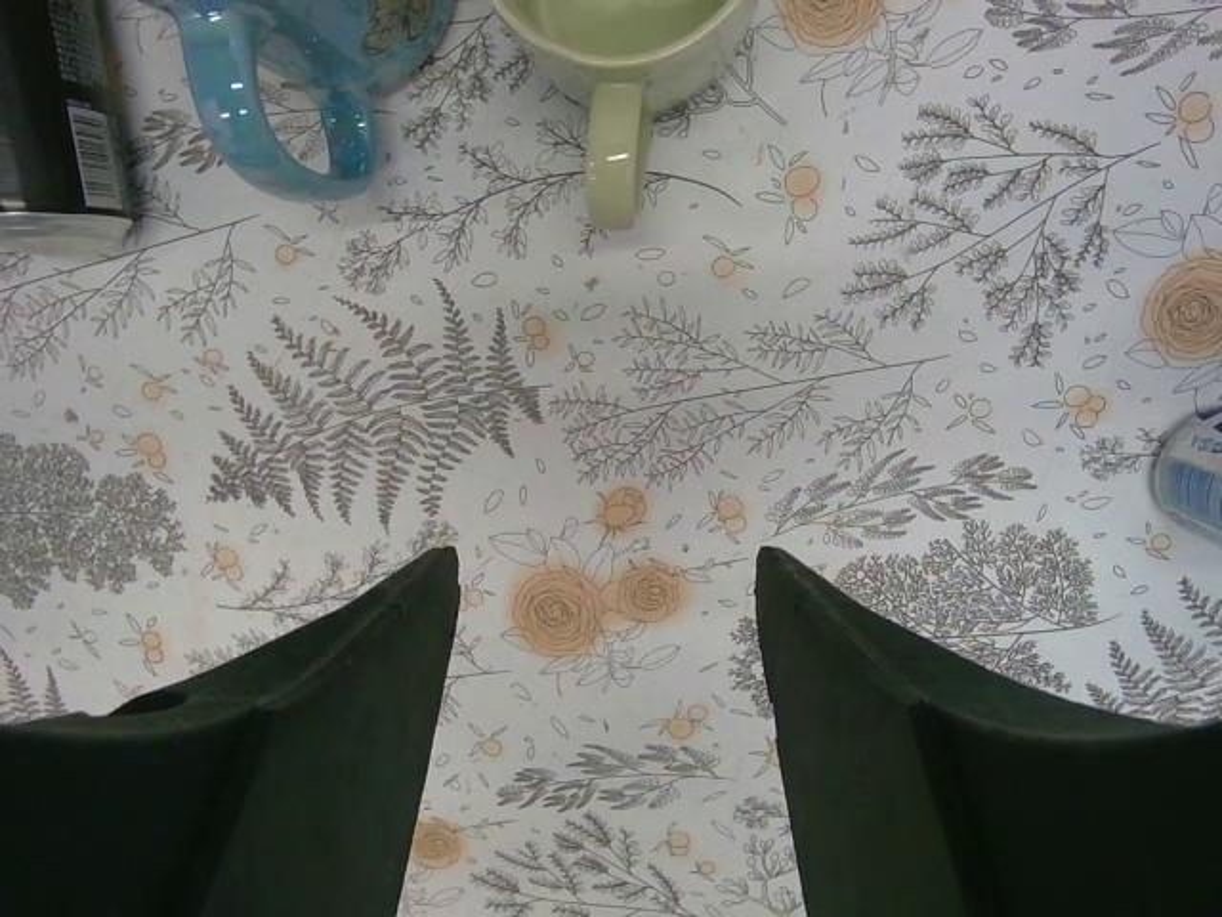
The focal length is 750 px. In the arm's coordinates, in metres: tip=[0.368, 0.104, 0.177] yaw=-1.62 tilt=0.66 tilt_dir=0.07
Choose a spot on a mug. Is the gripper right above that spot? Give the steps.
Mug: at (608, 42)
Going straight down, the gripper lands at: (647, 429)
Error right in the image ≈ -0.015 m
Error up in the image ≈ 0.143 m
Image right, in the arm's axes = (cos(yaw), sin(yaw)) = (cos(-1.62), sin(-1.62)) = (-0.049, -0.999)
Image up, in the arm's axes = (-sin(yaw), cos(yaw)) = (0.999, -0.049)
Move = error right × image right + error up × image up = -0.015 × (-0.049, -0.999) + 0.143 × (0.999, -0.049) = (0.144, 0.008) m
Target = tip + move = (0.368, 0.104) + (0.144, 0.008) = (0.512, 0.112) m
Length of the move = √(0.144² + 0.008²) = 0.144 m
Lined up (within 0.02 m)? 0.144 ≥ 0.02, so no
